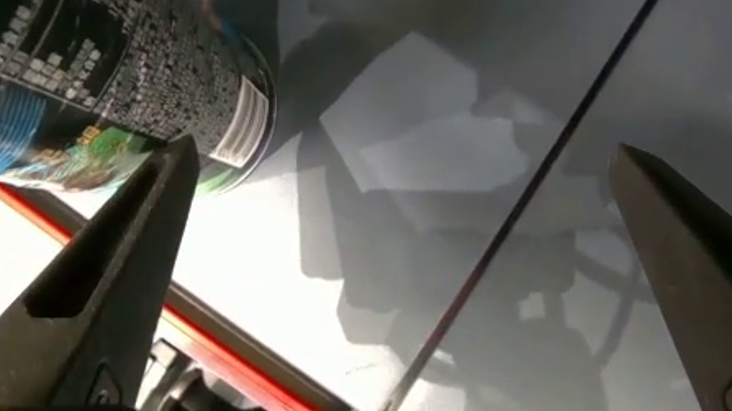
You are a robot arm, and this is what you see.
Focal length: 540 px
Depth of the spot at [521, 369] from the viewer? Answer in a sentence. The distance between the camera and the spot at [521, 369] comes out to 19.4 centimeters.
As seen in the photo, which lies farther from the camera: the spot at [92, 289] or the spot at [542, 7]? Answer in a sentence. Of the spot at [92, 289] and the spot at [542, 7], the camera is farther from the spot at [542, 7].
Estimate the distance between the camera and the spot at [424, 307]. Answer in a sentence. The distance between the camera and the spot at [424, 307] comes out to 19.9 centimeters.
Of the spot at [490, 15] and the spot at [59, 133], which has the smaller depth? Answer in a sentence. From the camera's viewpoint, the closer of the spot at [490, 15] and the spot at [59, 133] is the spot at [59, 133].
